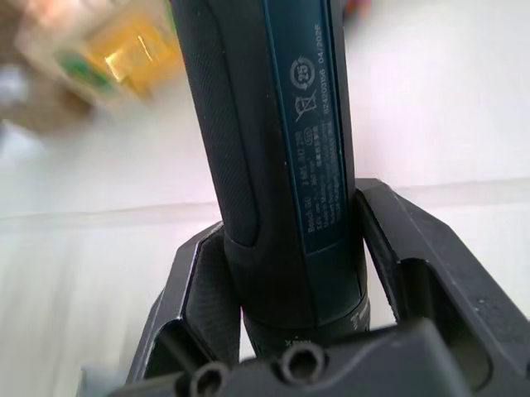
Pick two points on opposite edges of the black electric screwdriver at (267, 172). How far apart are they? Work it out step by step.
True span ~ 3.0 cm
Edge pixels: (213, 177), (352, 165)
Span in pixels = sqrt((352 - 213)**2 + (177 - 165)**2) = 140 px
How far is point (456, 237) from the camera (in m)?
0.062
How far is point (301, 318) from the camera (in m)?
0.075
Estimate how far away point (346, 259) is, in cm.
7.4
